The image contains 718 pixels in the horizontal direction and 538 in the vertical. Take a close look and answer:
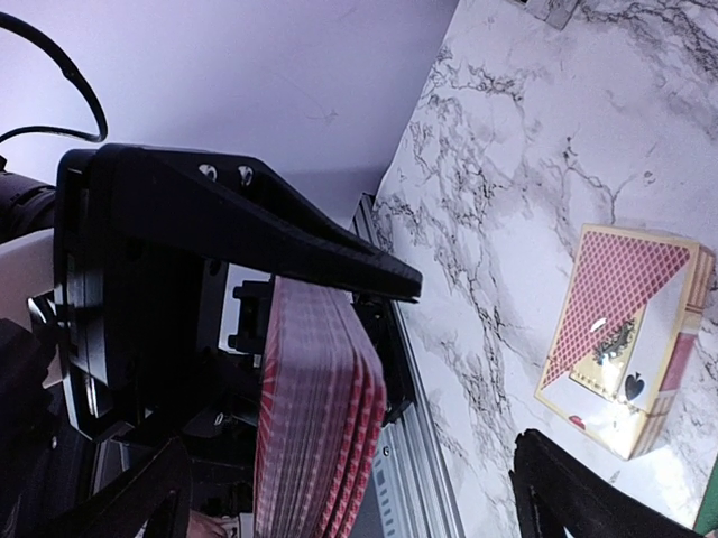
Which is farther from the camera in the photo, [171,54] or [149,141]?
[149,141]

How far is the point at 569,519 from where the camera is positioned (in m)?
0.063

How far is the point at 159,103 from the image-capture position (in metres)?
0.420

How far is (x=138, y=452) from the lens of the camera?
0.328 ft

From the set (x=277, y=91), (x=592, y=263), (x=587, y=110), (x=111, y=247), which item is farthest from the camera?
(x=277, y=91)

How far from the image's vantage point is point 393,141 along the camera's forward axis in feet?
1.659

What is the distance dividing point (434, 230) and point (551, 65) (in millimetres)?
177

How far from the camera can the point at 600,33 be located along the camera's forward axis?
16.9cm

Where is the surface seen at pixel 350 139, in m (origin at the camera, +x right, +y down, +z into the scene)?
(0.001, -0.169, 0.499)

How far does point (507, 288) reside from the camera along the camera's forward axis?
0.780ft

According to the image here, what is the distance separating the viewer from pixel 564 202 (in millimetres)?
198

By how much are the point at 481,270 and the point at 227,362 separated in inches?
7.39

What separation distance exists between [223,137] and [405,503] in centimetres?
47.1

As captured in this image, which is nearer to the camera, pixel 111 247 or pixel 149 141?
pixel 111 247

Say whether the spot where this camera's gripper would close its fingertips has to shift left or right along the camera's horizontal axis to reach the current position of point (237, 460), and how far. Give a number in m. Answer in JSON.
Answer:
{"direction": "left", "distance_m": 0.036}

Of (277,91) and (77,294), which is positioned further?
(277,91)

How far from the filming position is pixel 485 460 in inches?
8.72

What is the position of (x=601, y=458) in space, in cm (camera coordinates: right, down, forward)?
(12.1, 9.2, 14.2)

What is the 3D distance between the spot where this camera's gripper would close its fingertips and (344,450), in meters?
0.040

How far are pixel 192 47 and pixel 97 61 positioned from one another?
0.127 meters

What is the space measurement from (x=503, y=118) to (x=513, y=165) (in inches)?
1.76

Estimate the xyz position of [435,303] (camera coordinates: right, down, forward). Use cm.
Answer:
(7.3, 3.1, 32.1)

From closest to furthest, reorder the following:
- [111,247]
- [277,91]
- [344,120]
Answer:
[111,247]
[277,91]
[344,120]

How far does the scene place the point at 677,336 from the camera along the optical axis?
0.107m

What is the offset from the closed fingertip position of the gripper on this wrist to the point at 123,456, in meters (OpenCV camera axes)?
(-0.076, 0.011, 0.009)

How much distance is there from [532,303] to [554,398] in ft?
0.222

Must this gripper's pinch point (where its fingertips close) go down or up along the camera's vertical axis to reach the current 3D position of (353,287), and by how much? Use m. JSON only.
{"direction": "up", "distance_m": 0.047}
